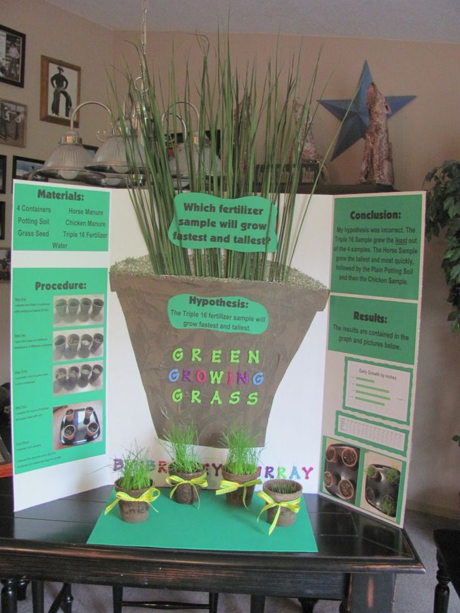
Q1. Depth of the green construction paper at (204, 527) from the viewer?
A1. 189 centimetres.

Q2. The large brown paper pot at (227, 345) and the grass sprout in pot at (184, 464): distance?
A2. 31 centimetres.

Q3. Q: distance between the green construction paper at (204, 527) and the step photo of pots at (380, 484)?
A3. 44 centimetres.

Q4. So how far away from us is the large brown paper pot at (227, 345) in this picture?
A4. 203 centimetres.

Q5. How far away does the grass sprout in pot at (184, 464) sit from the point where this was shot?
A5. 199 centimetres.

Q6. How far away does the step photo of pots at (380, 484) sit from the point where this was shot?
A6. 196 centimetres.

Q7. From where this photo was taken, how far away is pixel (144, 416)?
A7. 206 centimetres.

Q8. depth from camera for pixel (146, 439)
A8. 206 centimetres.

